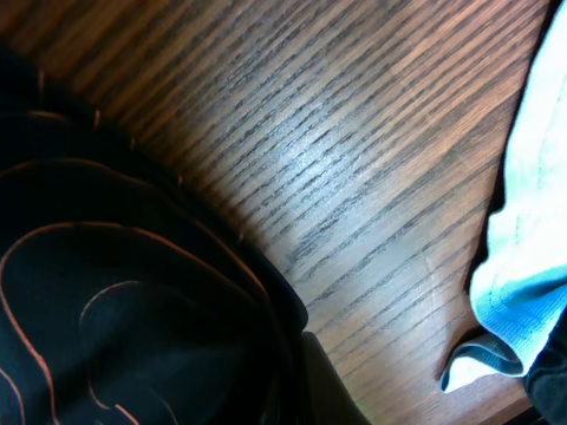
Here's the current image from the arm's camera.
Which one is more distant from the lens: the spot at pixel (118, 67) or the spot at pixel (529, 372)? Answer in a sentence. Checking the spot at pixel (118, 67) against the spot at pixel (529, 372), the farther from the camera turns out to be the spot at pixel (529, 372).
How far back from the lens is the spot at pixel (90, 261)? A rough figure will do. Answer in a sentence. As far as I can tell, the spot at pixel (90, 261) is 3 inches from the camera.
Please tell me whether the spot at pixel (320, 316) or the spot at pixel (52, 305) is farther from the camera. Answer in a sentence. Of the spot at pixel (320, 316) and the spot at pixel (52, 305), the one with the larger depth is the spot at pixel (320, 316).
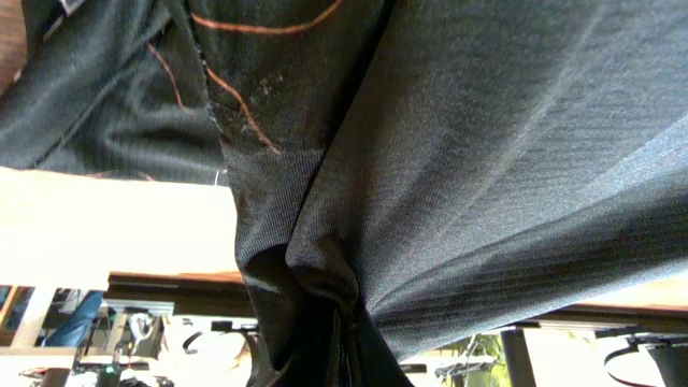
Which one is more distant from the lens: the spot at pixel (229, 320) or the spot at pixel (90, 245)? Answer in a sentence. Checking the spot at pixel (229, 320) against the spot at pixel (90, 245), the farther from the camera turns out to be the spot at pixel (229, 320).
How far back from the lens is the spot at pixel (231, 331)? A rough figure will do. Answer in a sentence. As far as I can tell, the spot at pixel (231, 331) is 11 inches from the camera.
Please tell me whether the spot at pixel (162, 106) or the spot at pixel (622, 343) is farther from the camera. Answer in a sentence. Of the spot at pixel (162, 106) and the spot at pixel (622, 343), the one with the larger depth is the spot at pixel (622, 343).
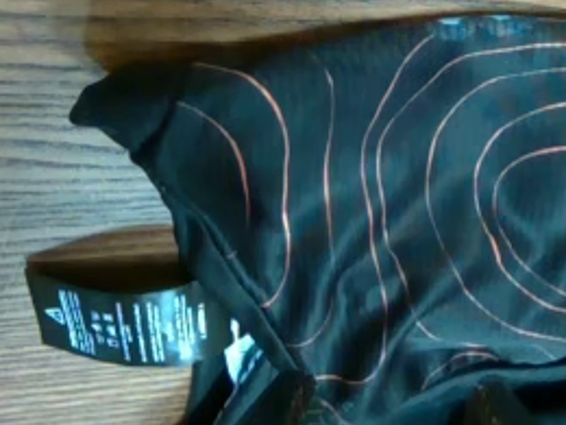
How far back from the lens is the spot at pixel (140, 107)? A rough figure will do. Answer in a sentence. As far as I can tell, the spot at pixel (140, 107) is 6 inches from the camera.
